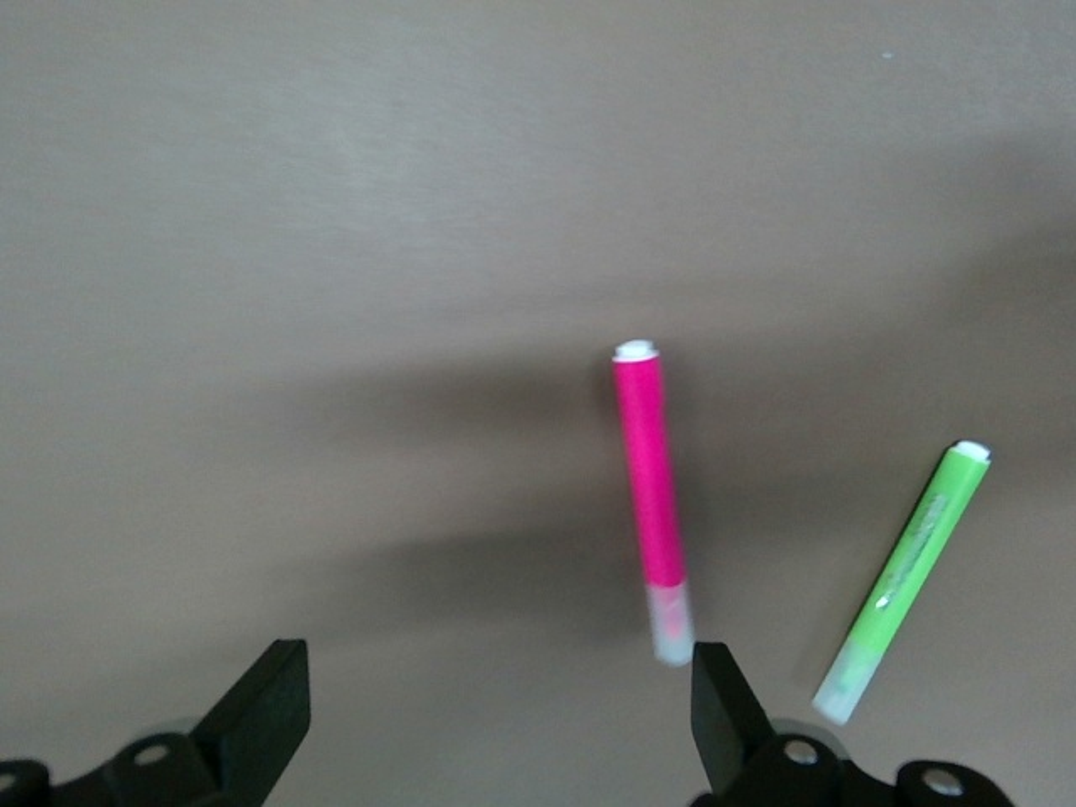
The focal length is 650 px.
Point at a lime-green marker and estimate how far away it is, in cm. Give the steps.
Pixel: (908, 570)
Opposite edges: (826, 717), (976, 442)
Size in pixels = sqrt((976 - 826)^2 + (717 - 442)^2) = 313 px
Real size: about 13.7 cm
Distance from the camera = focal length * real size / size in pixels = 650 * 13.7 / 313 = 28.5 cm
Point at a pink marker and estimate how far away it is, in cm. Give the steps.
Pixel: (649, 498)
Opposite edges: (634, 506), (674, 500)
Size in pixels = sqrt((674 - 634)^2 + (506 - 500)^2) = 40 px
Real size: about 1.5 cm
Distance from the camera = focal length * real size / size in pixels = 650 * 1.5 / 40 = 24.4 cm
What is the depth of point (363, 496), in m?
0.24
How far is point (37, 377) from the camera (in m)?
0.22
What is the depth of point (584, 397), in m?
0.25
